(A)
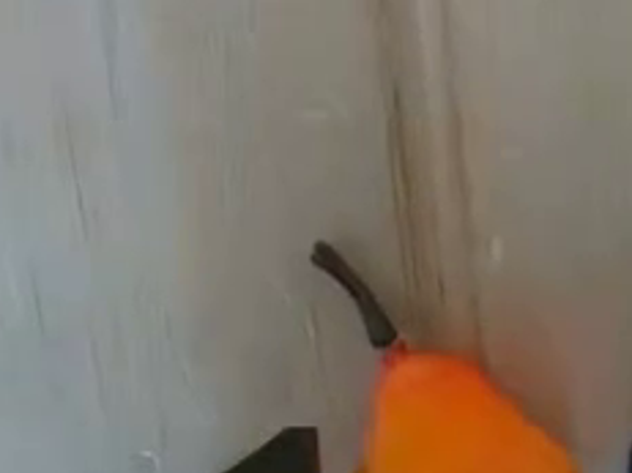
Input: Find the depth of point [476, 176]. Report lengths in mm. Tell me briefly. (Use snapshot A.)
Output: From the lens, point [476, 176] is about 101 mm away.
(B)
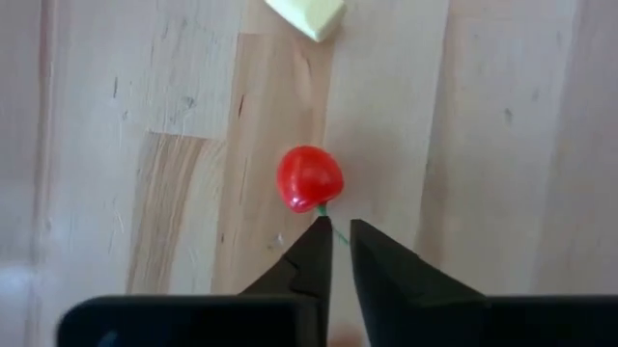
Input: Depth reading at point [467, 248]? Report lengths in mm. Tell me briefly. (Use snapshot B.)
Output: The camera is separated from point [467, 248] by 126 mm.
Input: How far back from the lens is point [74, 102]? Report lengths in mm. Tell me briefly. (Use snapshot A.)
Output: Measured from the camera, point [74, 102] is 115 mm away.
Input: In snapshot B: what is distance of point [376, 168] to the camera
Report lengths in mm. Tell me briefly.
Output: Point [376, 168] appears at a camera distance of 130 mm.
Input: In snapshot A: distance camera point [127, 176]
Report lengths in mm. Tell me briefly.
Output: Point [127, 176] sits 115 mm from the camera.
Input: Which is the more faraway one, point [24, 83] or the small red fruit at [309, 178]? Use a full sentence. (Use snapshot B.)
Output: Between point [24, 83] and the small red fruit at [309, 178], the more distant from the lens is point [24, 83].
